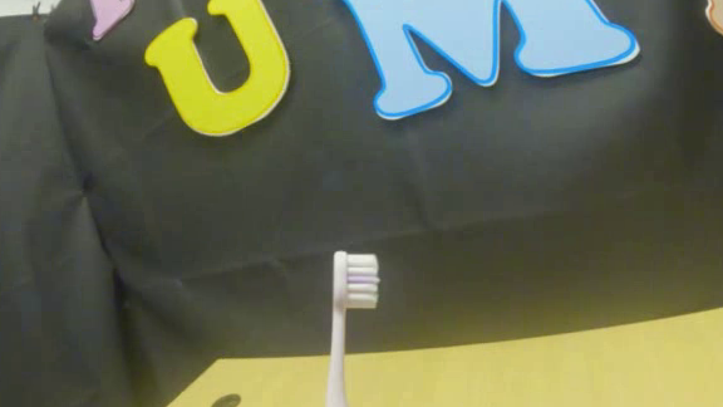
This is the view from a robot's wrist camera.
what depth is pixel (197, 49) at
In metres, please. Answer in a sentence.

Looking through the camera, pixel (197, 49) is about 0.675 m away.

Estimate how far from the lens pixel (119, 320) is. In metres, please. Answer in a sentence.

The distance from the camera to pixel (119, 320) is 0.829 m.

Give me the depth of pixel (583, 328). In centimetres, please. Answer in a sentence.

Relative to the camera, pixel (583, 328) sits at a depth of 47.9 cm.

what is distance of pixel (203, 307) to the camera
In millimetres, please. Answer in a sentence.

Along the camera's viewing axis, pixel (203, 307) is 797 mm out.

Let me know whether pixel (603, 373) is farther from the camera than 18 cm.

yes

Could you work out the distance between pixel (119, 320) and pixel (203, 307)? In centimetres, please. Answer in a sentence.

A straight line from pixel (119, 320) to pixel (203, 307) would be 26.6 cm long.

